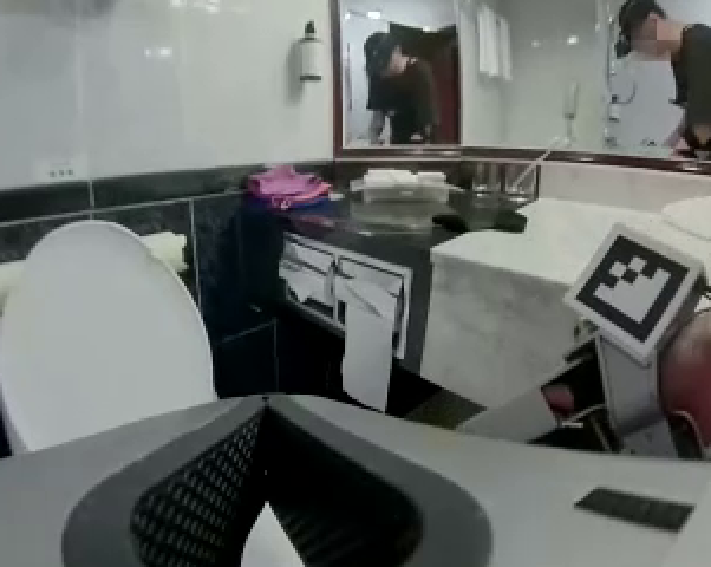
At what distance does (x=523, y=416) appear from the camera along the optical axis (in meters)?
0.233

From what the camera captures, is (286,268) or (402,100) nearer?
(286,268)

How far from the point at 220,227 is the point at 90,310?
41.0 cm

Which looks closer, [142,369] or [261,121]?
[142,369]

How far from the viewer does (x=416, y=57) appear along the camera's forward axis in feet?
3.336

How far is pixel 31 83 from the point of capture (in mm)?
412

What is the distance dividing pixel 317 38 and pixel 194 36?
33.1 centimetres

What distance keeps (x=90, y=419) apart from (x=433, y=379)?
1.831 feet

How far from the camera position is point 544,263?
47.0cm

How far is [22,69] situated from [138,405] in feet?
2.159

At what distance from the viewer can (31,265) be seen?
388 mm

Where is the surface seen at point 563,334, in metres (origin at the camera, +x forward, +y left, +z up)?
(0.436, -0.254, -0.067)

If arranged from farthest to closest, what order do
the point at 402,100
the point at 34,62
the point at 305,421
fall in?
the point at 402,100
the point at 34,62
the point at 305,421

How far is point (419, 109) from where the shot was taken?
1.058m

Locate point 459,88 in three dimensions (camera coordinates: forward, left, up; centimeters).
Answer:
(113.1, -38.3, 64.7)

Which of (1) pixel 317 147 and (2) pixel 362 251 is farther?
(1) pixel 317 147

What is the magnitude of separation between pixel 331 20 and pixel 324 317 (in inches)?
33.39

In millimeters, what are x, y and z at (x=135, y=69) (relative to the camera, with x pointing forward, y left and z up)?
(552, 435, 434)

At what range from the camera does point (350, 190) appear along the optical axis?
0.980m

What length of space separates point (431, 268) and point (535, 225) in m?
0.266

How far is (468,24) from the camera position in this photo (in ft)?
4.046

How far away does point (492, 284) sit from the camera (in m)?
0.483

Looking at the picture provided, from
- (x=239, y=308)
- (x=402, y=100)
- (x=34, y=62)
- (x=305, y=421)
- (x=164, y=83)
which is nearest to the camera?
(x=305, y=421)
